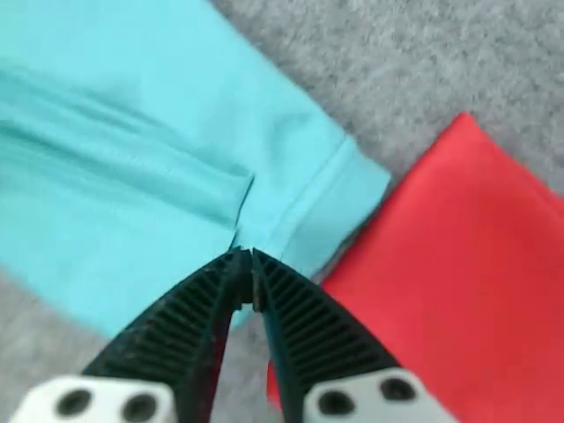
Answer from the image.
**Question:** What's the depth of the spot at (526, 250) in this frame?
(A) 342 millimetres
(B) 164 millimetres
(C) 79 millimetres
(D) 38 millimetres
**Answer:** B

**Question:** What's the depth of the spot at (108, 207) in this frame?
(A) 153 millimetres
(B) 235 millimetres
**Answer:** A

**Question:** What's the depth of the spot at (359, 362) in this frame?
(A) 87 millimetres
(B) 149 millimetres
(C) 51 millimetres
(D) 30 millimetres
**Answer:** A

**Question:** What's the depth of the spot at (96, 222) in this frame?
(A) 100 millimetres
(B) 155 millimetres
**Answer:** B

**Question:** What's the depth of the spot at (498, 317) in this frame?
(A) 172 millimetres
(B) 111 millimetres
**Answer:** A

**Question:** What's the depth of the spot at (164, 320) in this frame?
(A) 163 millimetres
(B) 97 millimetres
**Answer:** B

